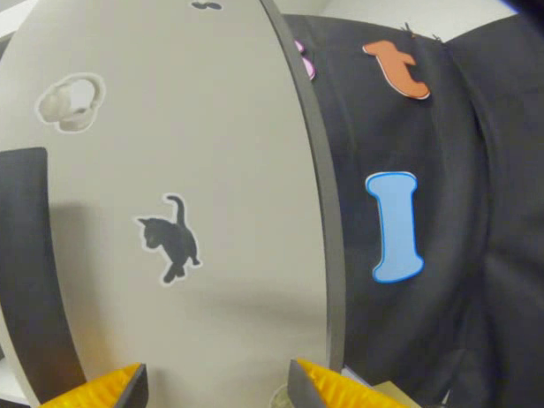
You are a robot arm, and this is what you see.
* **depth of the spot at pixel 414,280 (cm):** 69.0
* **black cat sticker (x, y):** 170,238
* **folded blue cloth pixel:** not in the image
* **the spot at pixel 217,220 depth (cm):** 18.0
